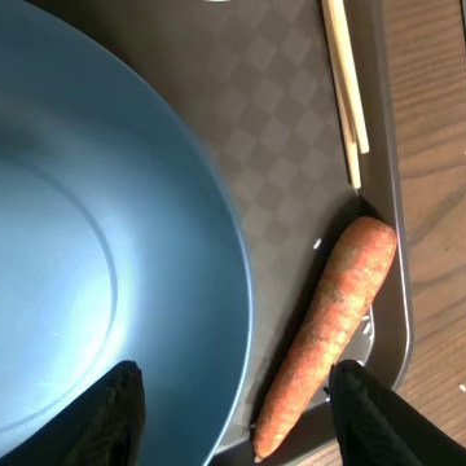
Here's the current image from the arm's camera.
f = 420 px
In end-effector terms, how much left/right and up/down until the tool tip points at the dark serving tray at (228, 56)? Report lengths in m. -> left 0.001 m and up 0.062 m
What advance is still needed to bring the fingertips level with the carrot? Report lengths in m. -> 0.094 m
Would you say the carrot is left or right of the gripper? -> right
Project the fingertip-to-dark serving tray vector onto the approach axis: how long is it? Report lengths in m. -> 0.119 m
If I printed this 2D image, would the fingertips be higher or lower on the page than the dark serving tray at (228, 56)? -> lower
